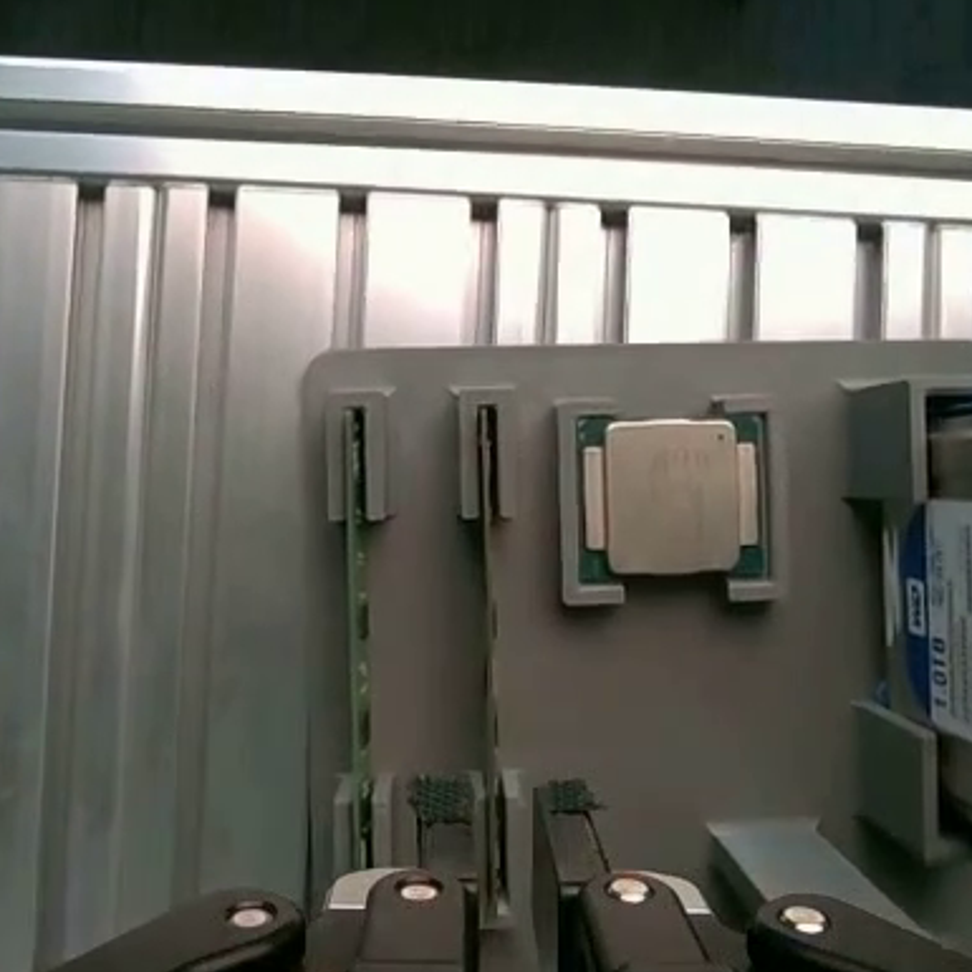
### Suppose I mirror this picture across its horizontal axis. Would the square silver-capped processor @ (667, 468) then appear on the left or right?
Right.

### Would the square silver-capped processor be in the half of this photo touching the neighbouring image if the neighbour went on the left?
No.

